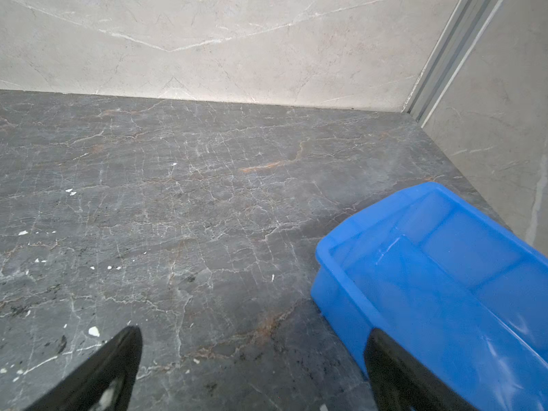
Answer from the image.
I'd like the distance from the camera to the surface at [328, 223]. 9.4 inches.
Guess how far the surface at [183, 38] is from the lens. 13.3 inches.
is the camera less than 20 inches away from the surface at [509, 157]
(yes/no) Yes.
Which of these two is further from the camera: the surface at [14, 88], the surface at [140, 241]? The surface at [14, 88].
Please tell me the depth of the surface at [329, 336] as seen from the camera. 6.7 inches.
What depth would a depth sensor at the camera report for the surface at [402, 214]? 7.6 inches.
